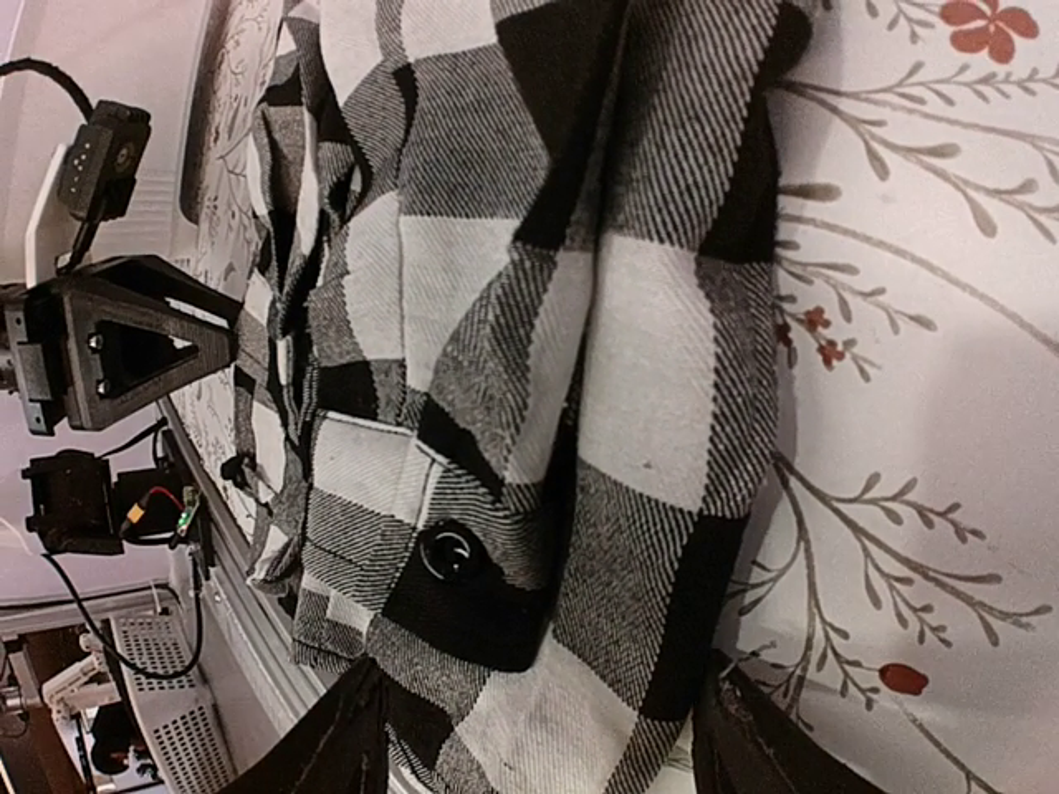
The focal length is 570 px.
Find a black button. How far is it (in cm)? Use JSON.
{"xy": [450, 550], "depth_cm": 10.5}
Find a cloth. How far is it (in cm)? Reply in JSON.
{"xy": [505, 371], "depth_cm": 8.2}
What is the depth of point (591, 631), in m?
0.09
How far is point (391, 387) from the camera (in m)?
0.12
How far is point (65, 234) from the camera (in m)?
0.19
